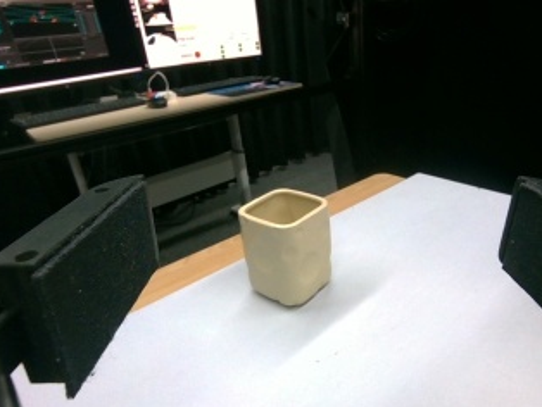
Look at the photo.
In the real world, how wide is the cup at (x=285, y=247)? Use centimetres. Round it. Number only. Answer: 10
how long is the thing, the cup at (x=285, y=247)
Use centimetres. Round it. Number only. Answer: 14
Tell me the distance from the viewpoint to the cup at (x=285, y=247). Use centimetres. Round it. Number only. Answer: 38
